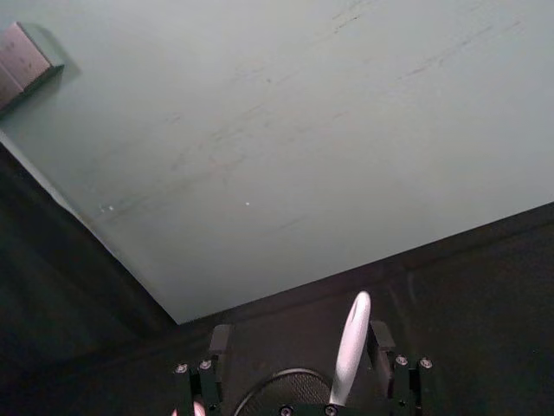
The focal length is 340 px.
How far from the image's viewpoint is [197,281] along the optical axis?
0.92 metres

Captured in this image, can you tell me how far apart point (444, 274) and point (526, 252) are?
0.08m

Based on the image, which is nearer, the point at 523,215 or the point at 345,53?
the point at 523,215

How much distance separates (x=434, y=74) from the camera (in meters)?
0.60

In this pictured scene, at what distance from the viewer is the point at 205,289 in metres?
0.94

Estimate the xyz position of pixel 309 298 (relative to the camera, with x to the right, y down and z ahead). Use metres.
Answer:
(0.044, 0.119, 0.451)

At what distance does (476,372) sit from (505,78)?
0.53 meters

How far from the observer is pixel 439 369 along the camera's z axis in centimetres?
30.3

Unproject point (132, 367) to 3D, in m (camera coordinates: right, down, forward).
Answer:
(-0.229, 0.251, 0.536)

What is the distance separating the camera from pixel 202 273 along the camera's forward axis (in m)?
0.91

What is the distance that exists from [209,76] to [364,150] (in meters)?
0.34

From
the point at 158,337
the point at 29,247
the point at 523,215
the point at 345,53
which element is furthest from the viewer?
the point at 29,247

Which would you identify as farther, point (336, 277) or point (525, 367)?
point (336, 277)

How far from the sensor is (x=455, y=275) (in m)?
0.37

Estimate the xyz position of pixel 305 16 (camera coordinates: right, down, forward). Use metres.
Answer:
(0.051, -0.332, 0.586)

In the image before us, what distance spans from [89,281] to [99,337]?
152 millimetres

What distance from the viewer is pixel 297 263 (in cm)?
85.2

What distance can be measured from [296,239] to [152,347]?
0.39m

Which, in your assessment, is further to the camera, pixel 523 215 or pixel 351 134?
pixel 351 134

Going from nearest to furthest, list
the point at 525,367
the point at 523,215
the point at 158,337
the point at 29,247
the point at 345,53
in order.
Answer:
1. the point at 525,367
2. the point at 523,215
3. the point at 158,337
4. the point at 345,53
5. the point at 29,247

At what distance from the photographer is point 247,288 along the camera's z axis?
2.999 feet

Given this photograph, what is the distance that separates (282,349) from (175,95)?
527mm

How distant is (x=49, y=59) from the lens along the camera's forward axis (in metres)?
0.65
